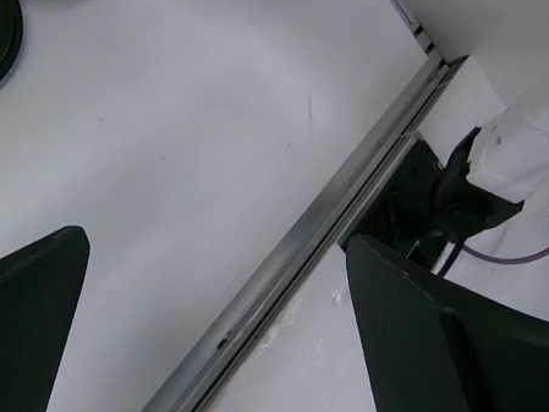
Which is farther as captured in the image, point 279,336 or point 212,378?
point 279,336

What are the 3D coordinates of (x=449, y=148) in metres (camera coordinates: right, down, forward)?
(0.225, -0.075, 0.639)

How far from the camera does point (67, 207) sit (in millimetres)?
365

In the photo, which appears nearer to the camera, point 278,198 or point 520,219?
point 278,198

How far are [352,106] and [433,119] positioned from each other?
132mm

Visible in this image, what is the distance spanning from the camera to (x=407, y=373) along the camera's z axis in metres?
0.10

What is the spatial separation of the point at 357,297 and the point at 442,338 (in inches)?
2.21

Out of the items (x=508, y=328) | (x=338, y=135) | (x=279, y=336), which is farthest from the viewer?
(x=338, y=135)

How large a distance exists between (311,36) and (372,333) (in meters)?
0.47

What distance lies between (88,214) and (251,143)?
6.83 inches

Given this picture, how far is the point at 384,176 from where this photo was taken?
562 millimetres

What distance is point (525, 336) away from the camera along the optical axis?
71 millimetres

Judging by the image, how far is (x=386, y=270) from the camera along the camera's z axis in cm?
11.2

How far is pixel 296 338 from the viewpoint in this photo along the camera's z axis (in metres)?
0.46

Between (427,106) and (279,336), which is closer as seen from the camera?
(279,336)

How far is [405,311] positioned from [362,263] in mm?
33

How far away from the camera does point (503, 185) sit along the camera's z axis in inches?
16.48

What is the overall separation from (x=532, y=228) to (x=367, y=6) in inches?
15.60

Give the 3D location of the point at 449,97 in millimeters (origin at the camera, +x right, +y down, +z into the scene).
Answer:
(232, -146, 655)

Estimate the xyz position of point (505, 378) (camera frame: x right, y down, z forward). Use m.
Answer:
(0.029, 0.022, 0.065)

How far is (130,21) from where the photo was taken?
0.42m

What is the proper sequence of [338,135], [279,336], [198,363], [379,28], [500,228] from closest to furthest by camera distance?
[198,363] → [279,336] → [338,135] → [379,28] → [500,228]

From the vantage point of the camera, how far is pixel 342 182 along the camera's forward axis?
535 mm
